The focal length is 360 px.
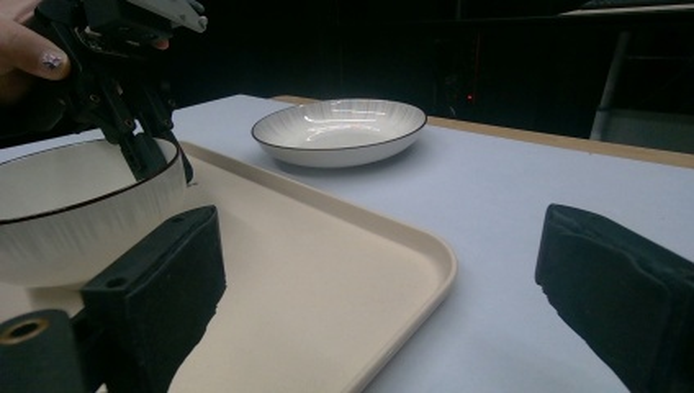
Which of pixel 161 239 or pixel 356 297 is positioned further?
pixel 356 297

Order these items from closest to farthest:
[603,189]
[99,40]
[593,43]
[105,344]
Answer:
[105,344] < [99,40] < [603,189] < [593,43]

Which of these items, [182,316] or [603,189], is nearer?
[182,316]

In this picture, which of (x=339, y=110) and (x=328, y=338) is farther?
(x=339, y=110)

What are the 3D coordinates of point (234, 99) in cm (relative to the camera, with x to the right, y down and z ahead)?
(-20.2, -17.6, 64.3)

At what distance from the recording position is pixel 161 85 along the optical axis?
0.269 meters

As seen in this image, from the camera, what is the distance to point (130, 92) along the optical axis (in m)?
0.252

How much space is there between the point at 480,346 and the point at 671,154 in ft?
1.150

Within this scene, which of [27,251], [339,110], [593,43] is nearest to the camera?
[27,251]

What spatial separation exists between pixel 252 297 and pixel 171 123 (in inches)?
6.10

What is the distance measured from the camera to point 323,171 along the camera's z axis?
1.097 feet

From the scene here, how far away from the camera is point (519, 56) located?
48.70 inches

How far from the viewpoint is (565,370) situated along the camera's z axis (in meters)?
0.143

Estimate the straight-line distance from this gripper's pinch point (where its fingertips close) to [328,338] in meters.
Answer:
0.079

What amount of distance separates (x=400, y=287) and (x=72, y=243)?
159mm

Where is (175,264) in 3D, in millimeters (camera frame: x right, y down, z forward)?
(-33, 13, 69)

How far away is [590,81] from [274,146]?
138.6cm

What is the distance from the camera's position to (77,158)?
0.790ft

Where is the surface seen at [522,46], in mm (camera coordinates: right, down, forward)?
(609, -516, 1220)

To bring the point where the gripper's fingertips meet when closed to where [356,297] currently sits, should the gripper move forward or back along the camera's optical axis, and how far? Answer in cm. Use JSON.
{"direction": "forward", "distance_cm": 7.2}

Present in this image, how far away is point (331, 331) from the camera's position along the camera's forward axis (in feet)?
0.546

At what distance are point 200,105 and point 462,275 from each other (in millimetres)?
551

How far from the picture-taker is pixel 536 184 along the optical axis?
0.931ft

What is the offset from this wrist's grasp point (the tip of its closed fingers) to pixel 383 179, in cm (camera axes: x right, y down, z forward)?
(2.4, -2.1, 19.8)

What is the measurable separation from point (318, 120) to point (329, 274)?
274mm

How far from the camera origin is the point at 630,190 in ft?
0.868

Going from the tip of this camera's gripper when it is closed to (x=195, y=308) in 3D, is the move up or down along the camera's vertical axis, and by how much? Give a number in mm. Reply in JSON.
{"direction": "down", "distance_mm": 18}
